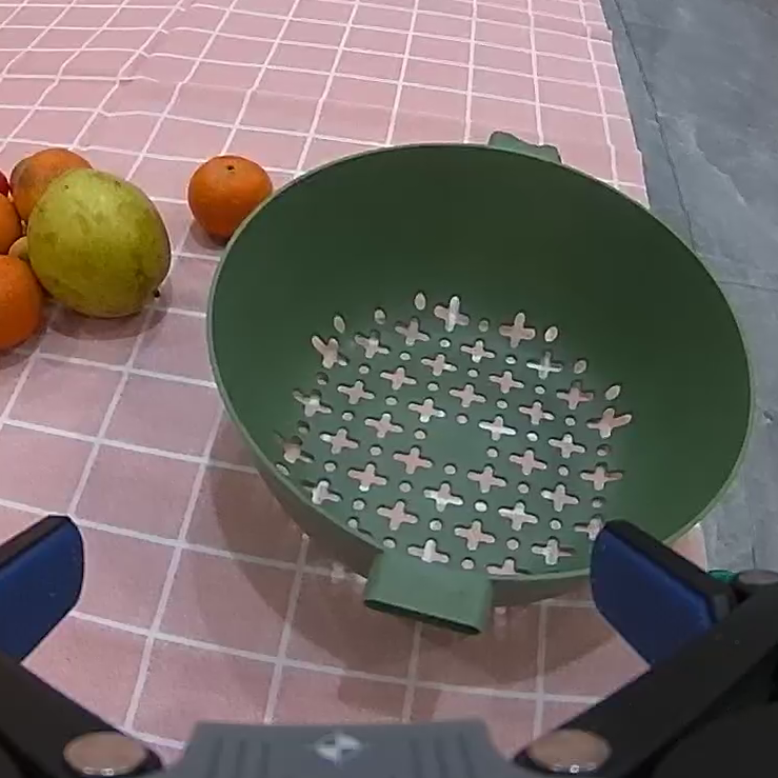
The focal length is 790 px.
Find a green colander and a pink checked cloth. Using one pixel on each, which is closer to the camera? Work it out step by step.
Green colander: at (471, 354), depth ≈ 36.1 cm
Pink checked cloth: at (284, 2), depth ≈ 59.0 cm
Compare the depths: 36.1 < 59.0
Closer to the camera: green colander
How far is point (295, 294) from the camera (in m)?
0.334
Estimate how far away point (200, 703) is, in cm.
25.4
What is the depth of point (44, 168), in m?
0.374
